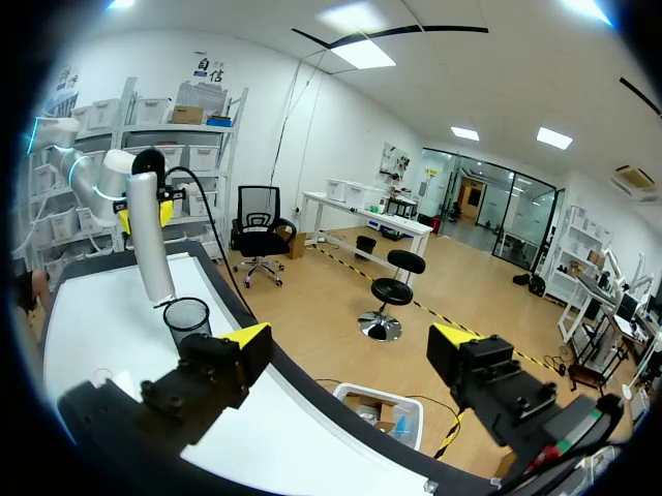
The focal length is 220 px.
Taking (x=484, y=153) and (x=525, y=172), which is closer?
(x=525, y=172)

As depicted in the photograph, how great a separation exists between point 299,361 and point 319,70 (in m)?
3.487

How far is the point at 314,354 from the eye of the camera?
130.5 centimetres

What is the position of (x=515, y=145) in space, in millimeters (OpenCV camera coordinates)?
(3674, -2237, 3256)

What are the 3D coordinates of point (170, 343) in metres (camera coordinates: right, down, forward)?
(-0.346, 0.187, 0.292)

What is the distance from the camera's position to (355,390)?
0.837 metres

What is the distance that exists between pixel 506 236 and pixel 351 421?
6086 mm

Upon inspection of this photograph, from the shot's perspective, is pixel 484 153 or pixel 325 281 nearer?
pixel 325 281

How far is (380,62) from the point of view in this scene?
183.0cm

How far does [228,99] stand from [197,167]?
0.933m

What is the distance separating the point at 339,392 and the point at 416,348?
894 millimetres

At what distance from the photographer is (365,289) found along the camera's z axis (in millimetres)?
2216

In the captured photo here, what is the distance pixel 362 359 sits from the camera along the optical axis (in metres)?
1.338

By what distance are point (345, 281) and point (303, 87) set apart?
2.615 m

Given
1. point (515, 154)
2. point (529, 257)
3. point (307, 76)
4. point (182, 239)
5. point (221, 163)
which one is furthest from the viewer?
point (529, 257)

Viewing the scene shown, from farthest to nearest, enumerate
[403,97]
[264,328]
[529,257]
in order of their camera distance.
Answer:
[529,257]
[403,97]
[264,328]

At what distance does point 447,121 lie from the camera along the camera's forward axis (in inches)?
142.34

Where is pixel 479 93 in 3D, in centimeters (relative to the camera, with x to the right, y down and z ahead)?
(190.5, -221.5, 208.1)

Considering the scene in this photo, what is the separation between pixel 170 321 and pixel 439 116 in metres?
4.790

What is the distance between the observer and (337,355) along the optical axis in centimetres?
132.9

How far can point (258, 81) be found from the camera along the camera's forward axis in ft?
6.088

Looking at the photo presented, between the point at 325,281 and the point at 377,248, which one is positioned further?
the point at 377,248

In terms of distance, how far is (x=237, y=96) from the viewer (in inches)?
70.06
